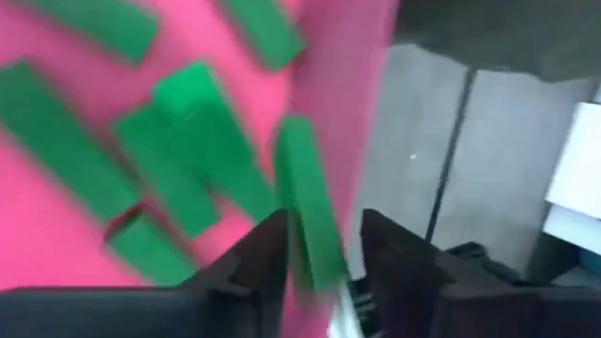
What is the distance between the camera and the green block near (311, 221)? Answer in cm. 10.4 cm
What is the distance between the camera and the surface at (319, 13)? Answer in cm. 16.6 cm
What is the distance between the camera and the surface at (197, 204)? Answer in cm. 18.0 cm
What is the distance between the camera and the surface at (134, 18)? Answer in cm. 14.0 cm
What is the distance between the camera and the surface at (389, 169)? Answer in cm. 154.9 cm
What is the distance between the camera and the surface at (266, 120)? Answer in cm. 20.0 cm
